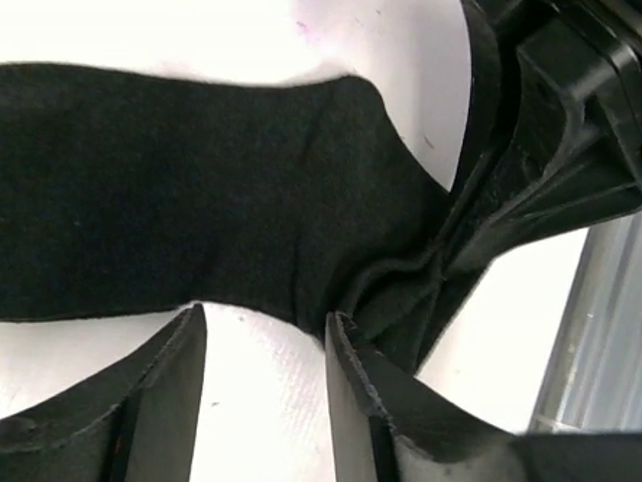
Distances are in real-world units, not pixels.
distance from point (279, 378) to point (246, 15) is roughly 15.0 cm
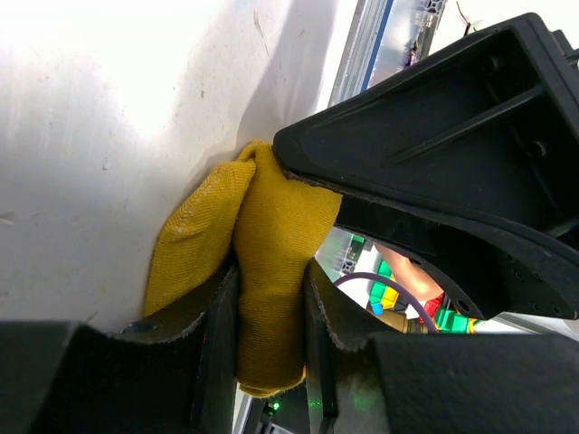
distance from point (148, 25) to point (70, 316) is roughly 6.2 cm
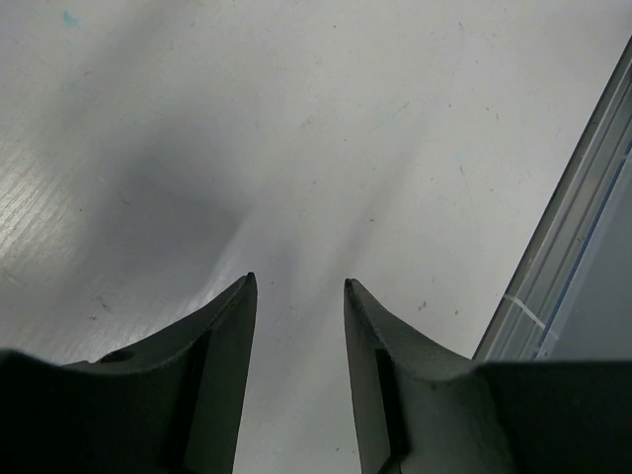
distance from point (438, 397) to point (374, 176) is roughly 22.2 cm
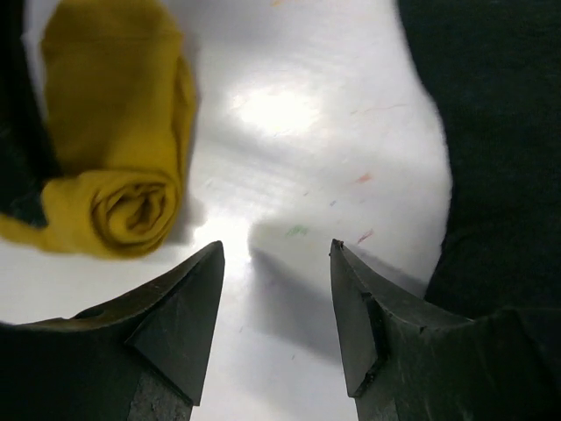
distance from point (147, 36) to point (110, 164) is roughly 6.5 cm
